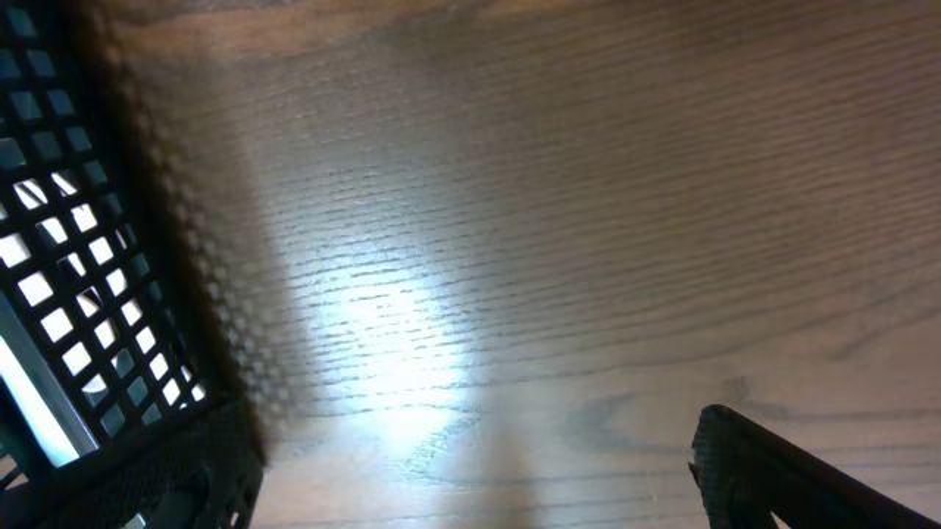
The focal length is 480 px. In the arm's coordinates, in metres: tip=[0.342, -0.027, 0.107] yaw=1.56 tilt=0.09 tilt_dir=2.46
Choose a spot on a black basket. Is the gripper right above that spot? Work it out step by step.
Black basket: at (106, 344)
Spot straight below the gripper: (452, 245)
Error right in the image: about -0.119 m
Error up in the image: about -0.017 m
Image right, in the arm's axes = (cos(yaw), sin(yaw)) = (cos(1.56), sin(1.56)) = (0.011, 1.000)
Image up, in the arm's axes = (-sin(yaw), cos(yaw)) = (-1.000, 0.011)
Move = error right * image right + error up * image up = -0.119 * (0.011, 1.000) + (-0.017) * (-1.000, 0.011) = (0.016, -0.119) m
Target = tip + move = (0.342, -0.027) + (0.016, -0.119) = (0.358, -0.146) m
Length of the move = sqrt(0.016^2 + (-0.119)^2) = 0.120 m
Lined up (within 0.02 m)? 0.120 >= 0.02, so no
